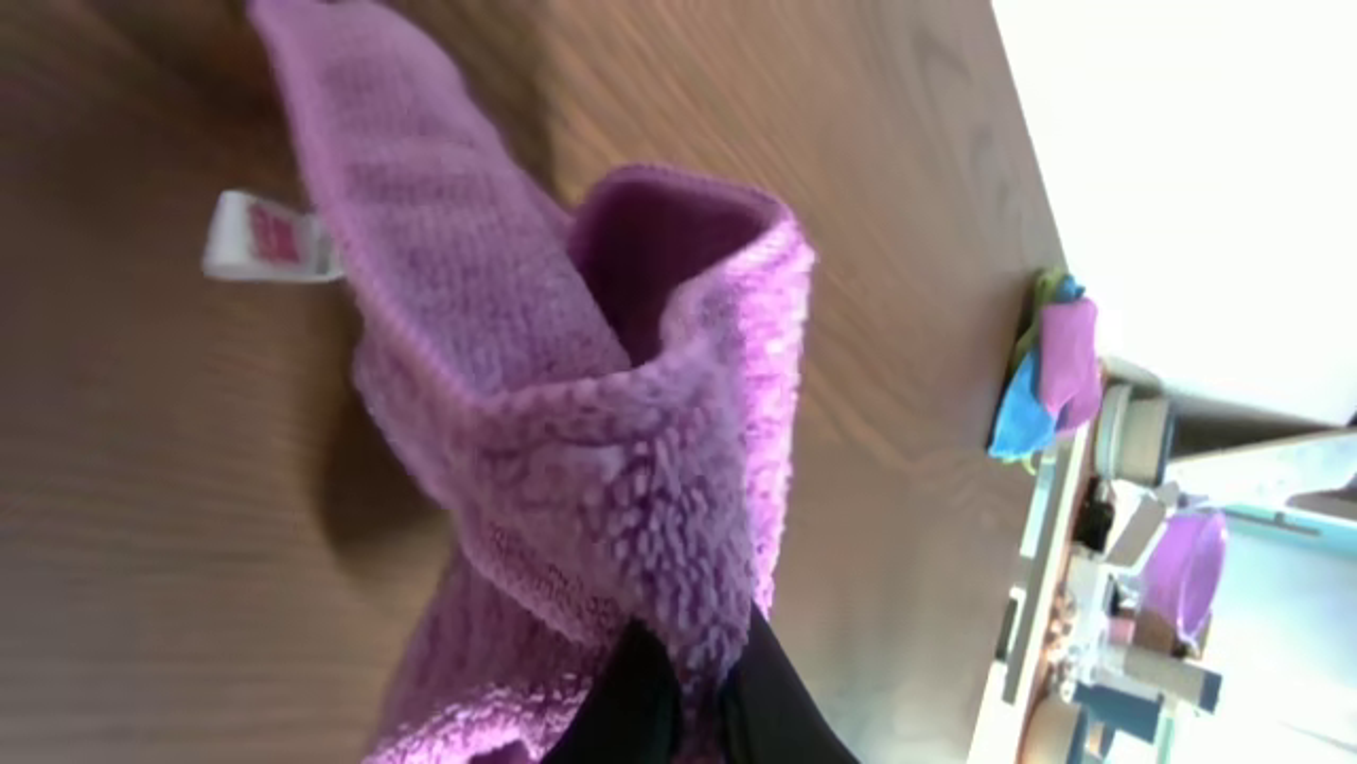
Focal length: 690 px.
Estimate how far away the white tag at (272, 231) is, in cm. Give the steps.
Physical span ≈ 1.8 cm
Opposite edges: (271, 280), (274, 202)
Apparent span = √((274 - 271)² + (280 - 202)²) = 78 px
Distance = focal length · physical span / apparent span = 690 · 1.8 / 78 = 15.9 cm
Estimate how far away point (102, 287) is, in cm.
13.5
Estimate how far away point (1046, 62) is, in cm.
57.2
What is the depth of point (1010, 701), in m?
1.129
